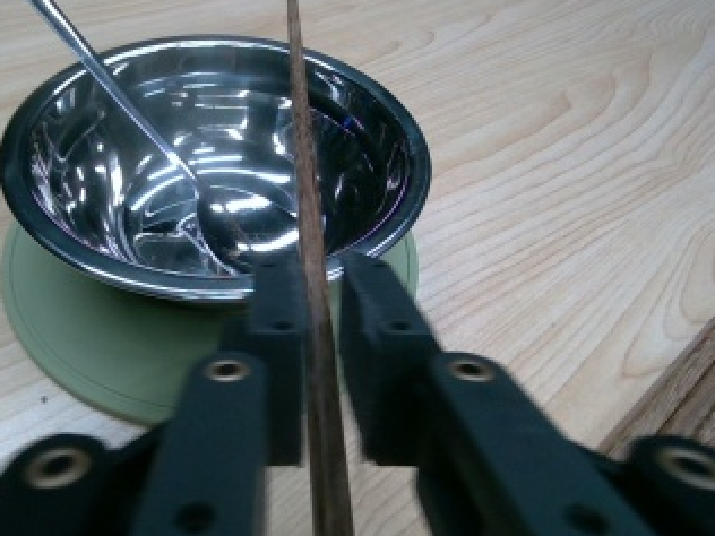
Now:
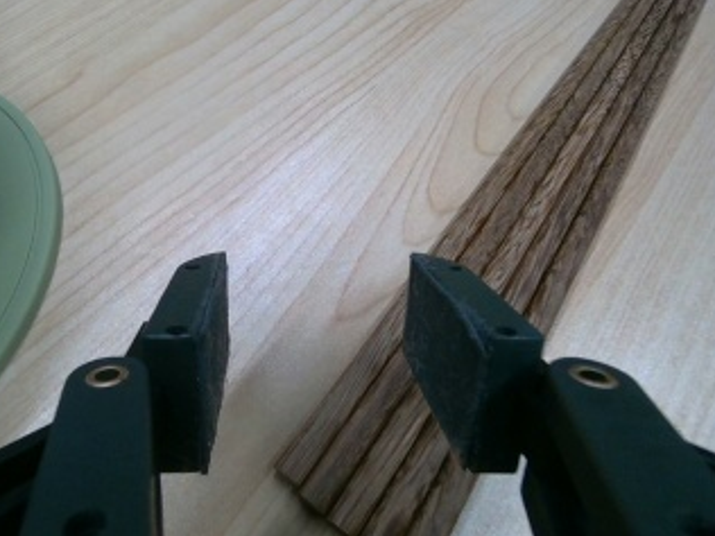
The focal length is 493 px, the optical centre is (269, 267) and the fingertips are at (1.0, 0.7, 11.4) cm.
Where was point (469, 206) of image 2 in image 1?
out of view
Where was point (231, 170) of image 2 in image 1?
[530, 254]
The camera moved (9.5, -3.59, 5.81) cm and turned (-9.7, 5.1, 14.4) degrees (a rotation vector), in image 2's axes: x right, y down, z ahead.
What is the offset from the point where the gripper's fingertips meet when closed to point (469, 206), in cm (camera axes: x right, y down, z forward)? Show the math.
Match in image 1: out of view, so can't triangulate
Depth by eye ~ 14.3 cm
Right of the camera = (x - centre x) * depth / focal length = (469 - 269) * 14.3 / 493 = 5.8 cm
Down from the camera = (y - centre y) * depth / focal length = (206 - 267) * 14.3 / 493 = -1.8 cm
Offset = (right, down, depth) - fingertips = (5.8, -1.8, 14.3) - (1.0, 0.7, 11.4) = (4.8, -2.5, 2.9) cm
Between the fingers? no
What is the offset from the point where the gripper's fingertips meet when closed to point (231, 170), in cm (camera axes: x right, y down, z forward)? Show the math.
Match in image 1: (530, 254)
Lens distortion: small
With the camera's turn undone = (530, 254) rotated by (9.7, -5.1, -14.4) degrees = (462, 113)
Disparity in x = 462 - 231 = 231 px
Pixels from centre = 462 - 269 = 193 px
Depth = (focal length * move right - pixels from centre * move ahead) / disparity = (493 * 9.5 - 193 * 5.81) / 231 = (4683.5 - 1121.33) / 231 = 3562.17 / 231 = 15.4 cm
Right of the camera = (x - centre x) * depth / focal length = (231 - 269) * 15.4 / 493 = -1.2 cm
Down from the camera = (y - centre y) * depth / focal length = (170 - 267) * 15.4 / 493 = -3.0 cm
Offset = (right, down, depth) - fingertips = (-1.2, -3.0, 15.4) - (1.0, 0.7, 11.4) = (-2.2, -3.7, 4.0) cm
Between the fingers? no
